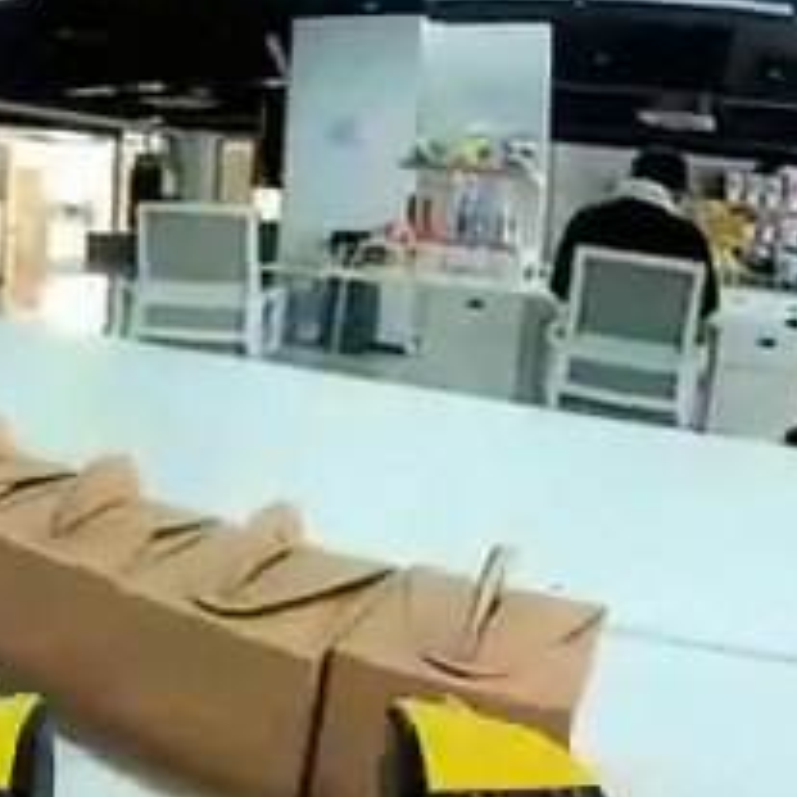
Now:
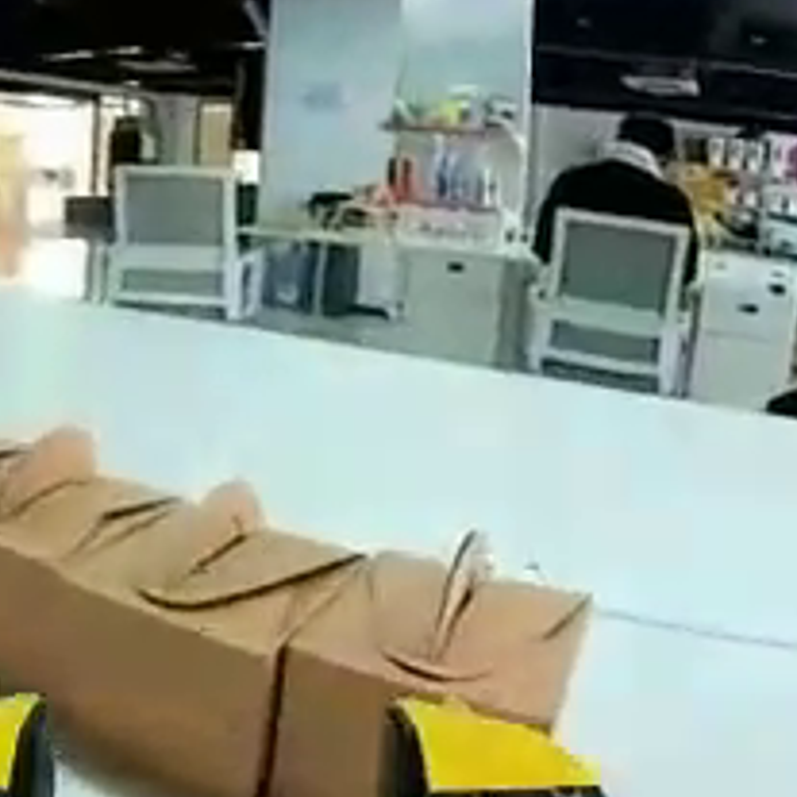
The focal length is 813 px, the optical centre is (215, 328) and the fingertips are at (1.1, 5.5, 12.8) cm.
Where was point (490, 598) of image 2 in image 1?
[515, 606]
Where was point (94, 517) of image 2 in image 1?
[144, 535]
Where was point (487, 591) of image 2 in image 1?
[512, 599]
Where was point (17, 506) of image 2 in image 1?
[71, 524]
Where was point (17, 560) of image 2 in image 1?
[75, 573]
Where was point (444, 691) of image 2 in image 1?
[465, 690]
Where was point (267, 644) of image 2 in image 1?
[313, 649]
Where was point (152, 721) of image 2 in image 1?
[200, 725]
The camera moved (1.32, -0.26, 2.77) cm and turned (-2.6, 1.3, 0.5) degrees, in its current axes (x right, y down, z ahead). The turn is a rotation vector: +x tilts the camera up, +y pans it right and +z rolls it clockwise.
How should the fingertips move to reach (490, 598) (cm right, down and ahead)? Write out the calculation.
In image 1: (515, 606)
Lens distortion: too large to triangulate
Depth ~ 28.8 cm
Right of the camera ~ 10.6 cm
Down from the camera ~ 10.4 cm
Offset = (right, down, depth) - fingertips = (10.6, 10.4, 28.8) - (1.1, 5.5, 12.8) = (9.5, 4.9, 16.0) cm
Between the fingers? no
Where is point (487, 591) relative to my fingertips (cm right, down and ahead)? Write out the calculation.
In image 1: (512, 599)
Lens distortion: too large to triangulate
Depth ~ 29.2 cm
Right of the camera ~ 10.6 cm
Down from the camera ~ 10.2 cm
Offset = (right, down, depth) - fingertips = (10.6, 10.2, 29.2) - (1.1, 5.5, 12.8) = (9.5, 4.7, 16.4) cm
Between the fingers? no
